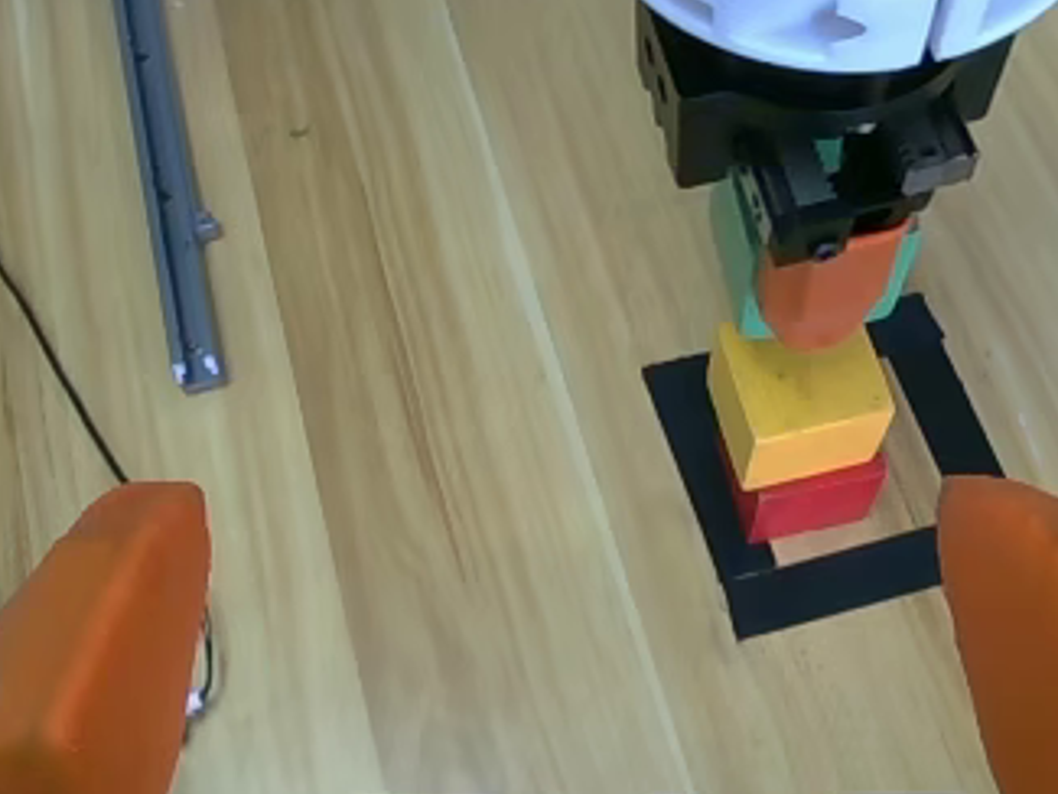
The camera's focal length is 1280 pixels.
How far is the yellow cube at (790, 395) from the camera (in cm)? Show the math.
Real span ~ 4.6 cm
Edge pixels: (719, 413), (880, 373)
Apparent span = sqrt((880 - 719)**2 + (413 - 373)**2) = 166 px
Depth = focal length * real span / apparent span = 1280 * 4.6 / 166 = 35.5 cm
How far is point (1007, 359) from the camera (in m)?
0.437
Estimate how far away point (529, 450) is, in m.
0.436
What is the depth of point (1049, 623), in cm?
11.8
